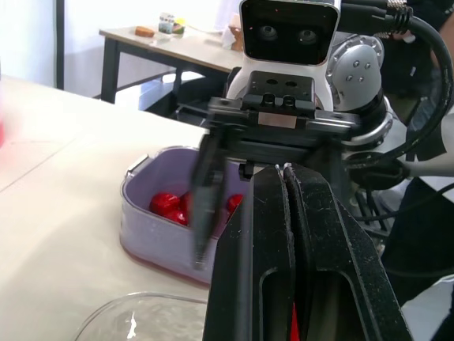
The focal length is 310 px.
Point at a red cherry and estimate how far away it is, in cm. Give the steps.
Pixel: (163, 202)
Endpoints: (152, 200), (177, 208)
Apparent size = sqrt((177 - 152)^2 + (208 - 200)^2) = 26 px
Actual size ≈ 3.1 cm
Depth = focal length * actual size / apparent size = 310 * 3.1 / 26 = 37.0 cm
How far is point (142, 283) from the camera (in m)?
0.292
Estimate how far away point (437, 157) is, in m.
0.293
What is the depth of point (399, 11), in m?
0.132
